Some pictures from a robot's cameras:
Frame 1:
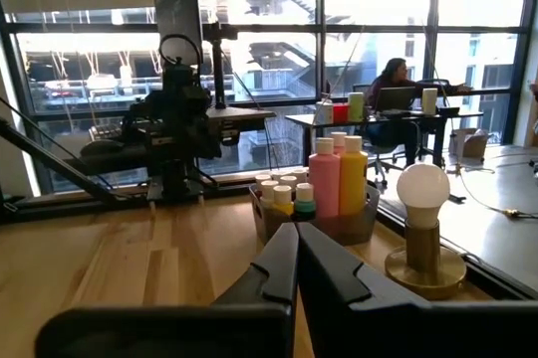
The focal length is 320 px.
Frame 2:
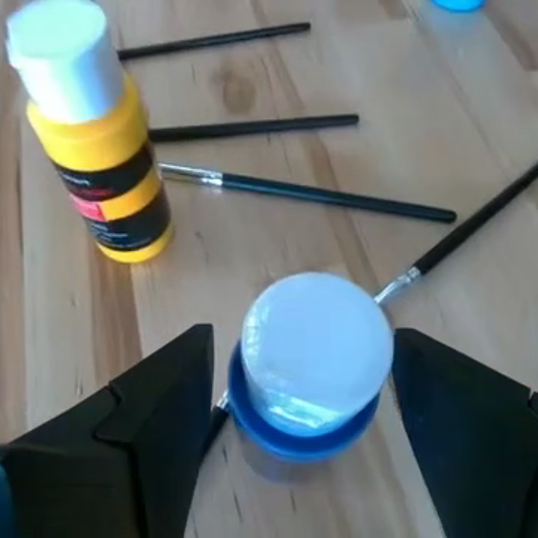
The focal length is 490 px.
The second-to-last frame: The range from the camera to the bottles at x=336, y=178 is 50.8 cm.
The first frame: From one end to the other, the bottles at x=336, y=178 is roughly 12.6 cm.
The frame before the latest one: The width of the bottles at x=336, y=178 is 4.7 cm.
